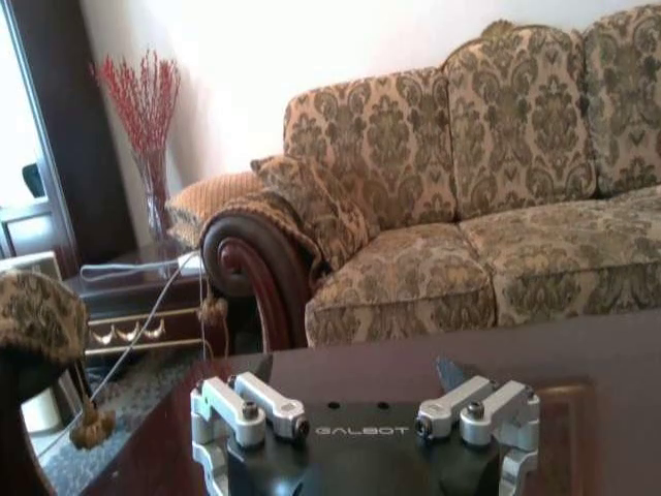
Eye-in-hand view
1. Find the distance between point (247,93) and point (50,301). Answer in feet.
~4.3 feet
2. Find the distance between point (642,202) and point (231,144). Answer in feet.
~5.9 feet
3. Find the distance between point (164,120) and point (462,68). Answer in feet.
~4.9 feet
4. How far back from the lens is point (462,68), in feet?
~4.6 feet
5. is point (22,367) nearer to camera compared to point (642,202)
yes
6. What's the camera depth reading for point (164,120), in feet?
~5.9 feet
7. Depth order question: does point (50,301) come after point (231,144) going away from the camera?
no
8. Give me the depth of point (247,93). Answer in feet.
~5.9 feet
